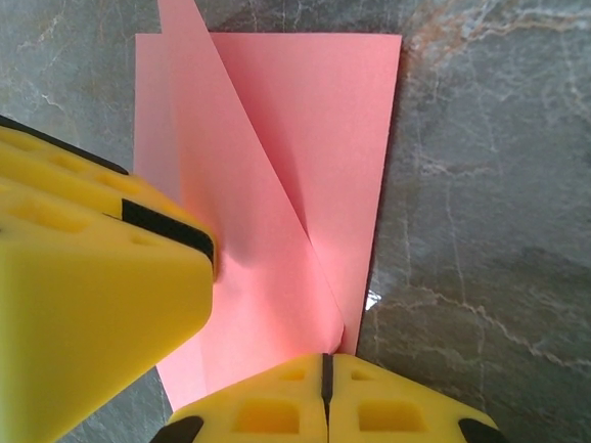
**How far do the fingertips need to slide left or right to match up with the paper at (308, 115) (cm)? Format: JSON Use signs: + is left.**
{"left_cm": 0.5}

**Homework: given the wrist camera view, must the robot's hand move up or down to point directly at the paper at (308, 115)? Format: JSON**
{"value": "up"}

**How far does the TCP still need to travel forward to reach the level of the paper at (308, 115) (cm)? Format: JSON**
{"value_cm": 2.0}

